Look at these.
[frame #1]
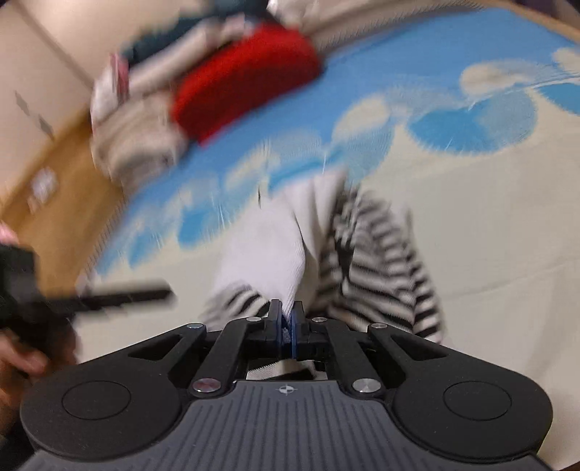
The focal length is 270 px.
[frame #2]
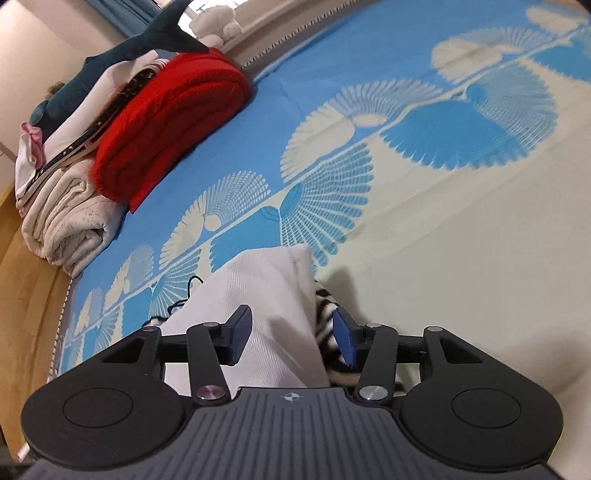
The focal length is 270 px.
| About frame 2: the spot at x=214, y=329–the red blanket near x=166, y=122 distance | 0.738 m |
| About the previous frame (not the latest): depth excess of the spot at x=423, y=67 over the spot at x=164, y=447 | 0.451 m |
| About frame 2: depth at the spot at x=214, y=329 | 0.097 m |
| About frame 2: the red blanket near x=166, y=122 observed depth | 0.648 m |
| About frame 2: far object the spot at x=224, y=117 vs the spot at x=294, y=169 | The spot at x=224, y=117 |
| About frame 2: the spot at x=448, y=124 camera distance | 0.263 m |
